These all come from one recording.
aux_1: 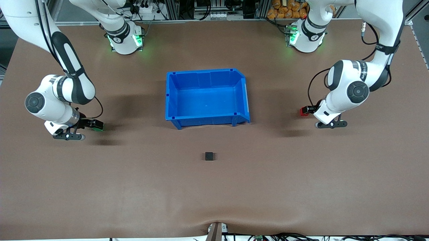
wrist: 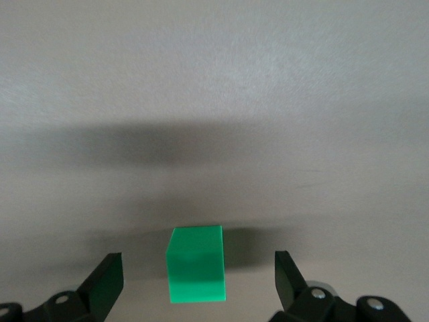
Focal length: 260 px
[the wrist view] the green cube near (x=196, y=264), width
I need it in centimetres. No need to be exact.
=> 3 centimetres
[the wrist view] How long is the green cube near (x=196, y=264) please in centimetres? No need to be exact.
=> 5 centimetres
